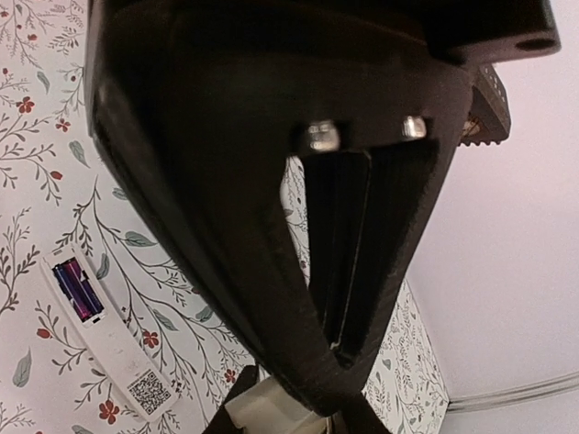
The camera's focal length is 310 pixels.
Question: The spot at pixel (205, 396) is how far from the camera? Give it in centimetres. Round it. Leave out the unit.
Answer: 25

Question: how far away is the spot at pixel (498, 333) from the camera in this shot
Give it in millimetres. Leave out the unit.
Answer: 553

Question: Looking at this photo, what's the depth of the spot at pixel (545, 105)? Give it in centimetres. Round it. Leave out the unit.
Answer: 42

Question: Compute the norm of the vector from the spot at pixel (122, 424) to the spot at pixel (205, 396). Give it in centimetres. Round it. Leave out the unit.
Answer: 8

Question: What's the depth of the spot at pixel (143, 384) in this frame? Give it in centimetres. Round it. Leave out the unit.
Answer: 20

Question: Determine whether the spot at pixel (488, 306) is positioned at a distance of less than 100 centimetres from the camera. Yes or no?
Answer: Yes.

